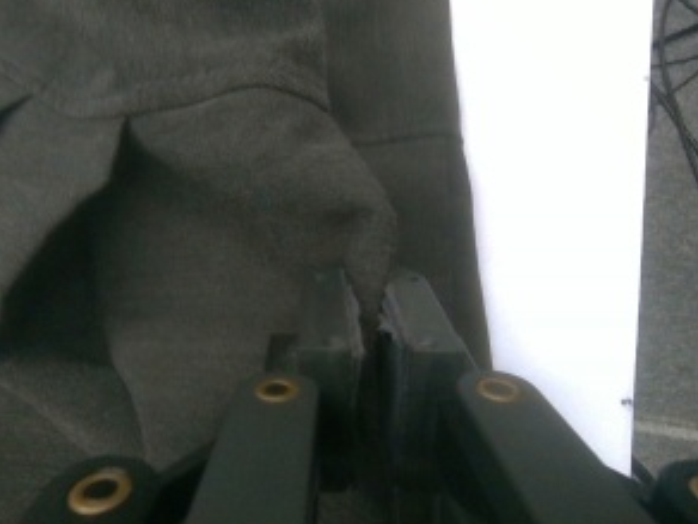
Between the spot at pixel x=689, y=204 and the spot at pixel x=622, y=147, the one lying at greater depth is the spot at pixel x=689, y=204.
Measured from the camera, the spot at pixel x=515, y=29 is 22 cm away.
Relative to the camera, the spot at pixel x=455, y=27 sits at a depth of 22 cm.
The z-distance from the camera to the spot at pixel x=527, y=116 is 21 cm.
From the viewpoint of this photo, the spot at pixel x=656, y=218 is 86 cm away.
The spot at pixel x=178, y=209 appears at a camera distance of 17 cm.
